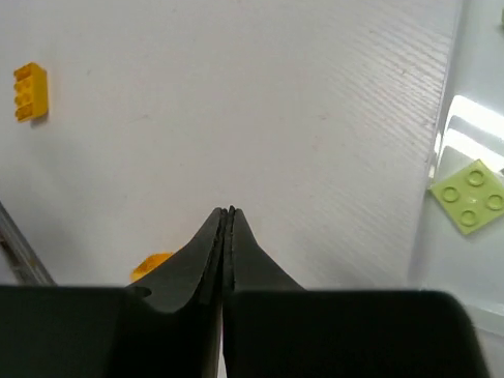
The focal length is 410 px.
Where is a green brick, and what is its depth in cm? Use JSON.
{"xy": [474, 198], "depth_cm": 22.5}
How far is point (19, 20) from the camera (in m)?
0.504
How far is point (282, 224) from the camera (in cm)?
30.5
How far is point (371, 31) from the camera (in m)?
0.281
